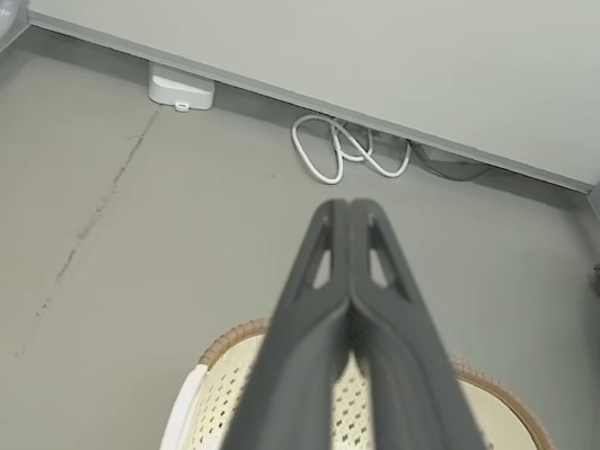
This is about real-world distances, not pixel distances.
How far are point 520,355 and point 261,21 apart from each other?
1.853 ft

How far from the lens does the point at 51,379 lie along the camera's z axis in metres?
0.54

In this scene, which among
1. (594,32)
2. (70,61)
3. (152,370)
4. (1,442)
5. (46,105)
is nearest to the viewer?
(1,442)

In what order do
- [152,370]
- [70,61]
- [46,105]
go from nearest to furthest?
1. [152,370]
2. [46,105]
3. [70,61]

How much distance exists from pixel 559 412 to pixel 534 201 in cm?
40.5

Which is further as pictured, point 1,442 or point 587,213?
point 587,213

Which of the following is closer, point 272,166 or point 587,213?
point 272,166

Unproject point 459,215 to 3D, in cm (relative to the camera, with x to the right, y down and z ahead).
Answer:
(25.6, -1.6, 85.9)

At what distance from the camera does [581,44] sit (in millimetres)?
709

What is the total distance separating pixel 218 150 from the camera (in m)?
0.81

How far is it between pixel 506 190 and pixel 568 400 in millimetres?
391

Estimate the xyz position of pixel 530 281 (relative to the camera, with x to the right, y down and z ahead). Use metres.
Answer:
(0.348, 0.085, 0.804)

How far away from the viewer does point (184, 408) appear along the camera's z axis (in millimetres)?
363

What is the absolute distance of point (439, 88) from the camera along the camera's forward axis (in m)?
0.79

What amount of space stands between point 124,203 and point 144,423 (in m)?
0.27

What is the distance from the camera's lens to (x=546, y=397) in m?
0.67

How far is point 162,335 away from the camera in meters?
0.59

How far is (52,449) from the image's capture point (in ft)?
1.65

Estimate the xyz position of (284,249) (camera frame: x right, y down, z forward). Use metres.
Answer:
(-0.017, 0.029, 0.713)

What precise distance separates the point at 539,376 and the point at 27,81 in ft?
2.60

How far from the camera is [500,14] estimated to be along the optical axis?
0.69m

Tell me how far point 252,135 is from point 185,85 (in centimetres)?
12.3
